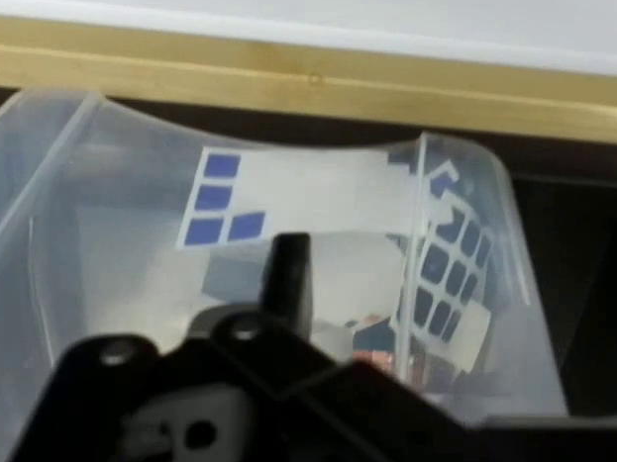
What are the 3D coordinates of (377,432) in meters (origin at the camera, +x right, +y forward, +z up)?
(0.008, 0.087, -0.024)

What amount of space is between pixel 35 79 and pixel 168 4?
8.6cm

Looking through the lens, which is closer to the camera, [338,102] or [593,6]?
[338,102]

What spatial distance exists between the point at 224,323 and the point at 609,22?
39.6 centimetres

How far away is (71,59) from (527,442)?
33.9 centimetres

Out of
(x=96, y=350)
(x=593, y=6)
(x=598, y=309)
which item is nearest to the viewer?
(x=96, y=350)

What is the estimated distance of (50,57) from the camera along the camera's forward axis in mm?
377

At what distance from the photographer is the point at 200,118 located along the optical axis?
0.377m

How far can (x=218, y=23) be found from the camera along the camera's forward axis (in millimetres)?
409

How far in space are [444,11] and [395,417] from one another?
0.384 m

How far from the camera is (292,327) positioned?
0.125 meters

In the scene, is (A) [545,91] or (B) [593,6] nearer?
(A) [545,91]

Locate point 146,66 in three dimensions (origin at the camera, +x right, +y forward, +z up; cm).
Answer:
(-8.2, 37.2, 8.4)

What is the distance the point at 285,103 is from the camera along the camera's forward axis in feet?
1.235

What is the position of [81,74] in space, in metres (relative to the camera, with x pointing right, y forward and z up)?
(-0.115, 0.380, 0.081)

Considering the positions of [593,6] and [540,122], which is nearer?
[540,122]

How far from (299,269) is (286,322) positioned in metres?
0.015

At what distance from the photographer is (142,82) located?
1.241ft

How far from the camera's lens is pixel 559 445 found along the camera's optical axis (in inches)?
3.62

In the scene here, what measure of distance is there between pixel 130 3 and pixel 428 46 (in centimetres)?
17.1

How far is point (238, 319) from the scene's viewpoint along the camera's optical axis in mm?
118

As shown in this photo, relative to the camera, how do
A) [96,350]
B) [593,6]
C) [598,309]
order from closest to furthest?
[96,350] → [598,309] → [593,6]

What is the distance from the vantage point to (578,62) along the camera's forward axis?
0.396 m
